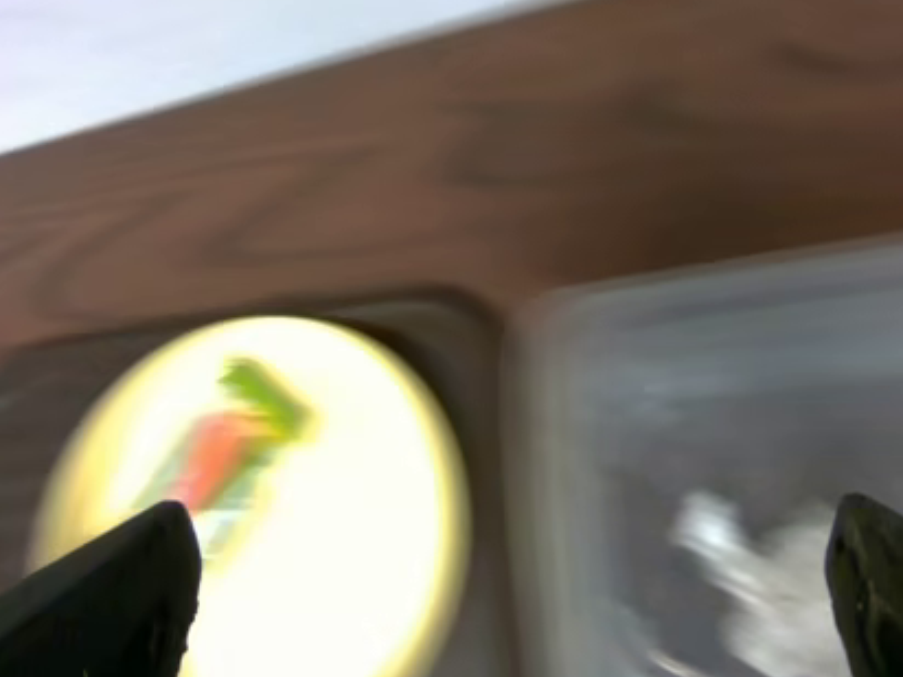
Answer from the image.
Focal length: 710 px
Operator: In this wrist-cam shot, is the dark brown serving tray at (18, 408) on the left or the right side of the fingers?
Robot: left
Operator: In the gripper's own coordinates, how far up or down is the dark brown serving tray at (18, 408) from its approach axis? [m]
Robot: 0.126 down
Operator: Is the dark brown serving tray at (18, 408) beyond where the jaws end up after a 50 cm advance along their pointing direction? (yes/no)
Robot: No.
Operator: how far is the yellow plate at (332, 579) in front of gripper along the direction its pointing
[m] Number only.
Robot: 0.145
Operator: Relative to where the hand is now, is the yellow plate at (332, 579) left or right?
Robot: left
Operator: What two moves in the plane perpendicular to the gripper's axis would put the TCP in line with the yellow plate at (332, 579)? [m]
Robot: 0.069 left; 0.152 down
